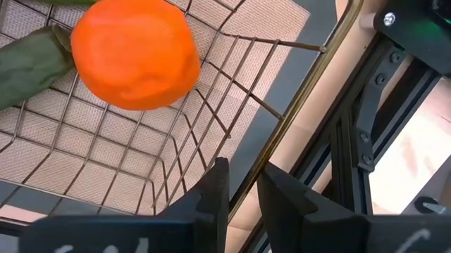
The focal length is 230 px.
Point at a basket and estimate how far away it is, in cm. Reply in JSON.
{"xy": [111, 159], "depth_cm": 21.1}
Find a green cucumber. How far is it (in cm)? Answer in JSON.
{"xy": [36, 60], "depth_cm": 14.7}
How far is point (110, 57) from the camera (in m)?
0.123
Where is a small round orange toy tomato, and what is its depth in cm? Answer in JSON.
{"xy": [135, 53], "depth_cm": 12.4}
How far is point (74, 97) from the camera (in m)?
0.186
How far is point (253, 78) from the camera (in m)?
0.205
